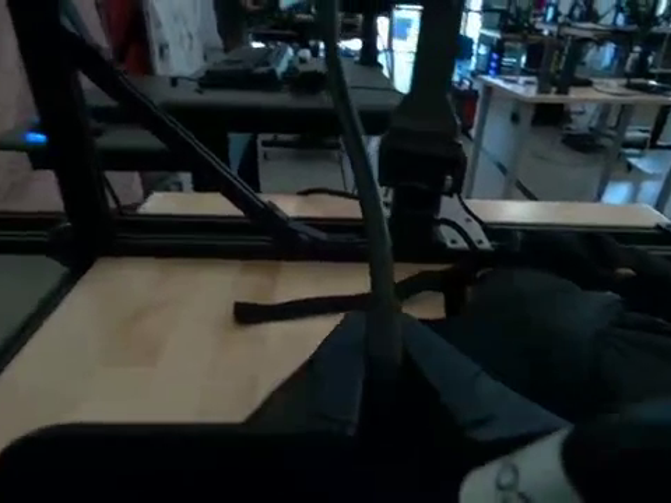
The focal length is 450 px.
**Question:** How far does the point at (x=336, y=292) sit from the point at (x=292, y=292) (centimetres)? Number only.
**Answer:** 4.4

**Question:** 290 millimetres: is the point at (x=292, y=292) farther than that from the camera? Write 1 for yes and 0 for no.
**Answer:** 1

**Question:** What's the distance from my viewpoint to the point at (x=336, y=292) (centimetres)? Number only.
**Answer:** 46.0

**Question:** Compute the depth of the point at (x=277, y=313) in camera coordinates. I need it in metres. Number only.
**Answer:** 0.425

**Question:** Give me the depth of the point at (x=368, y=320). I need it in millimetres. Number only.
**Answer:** 98

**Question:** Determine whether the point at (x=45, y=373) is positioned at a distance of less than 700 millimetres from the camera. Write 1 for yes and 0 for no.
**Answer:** 1

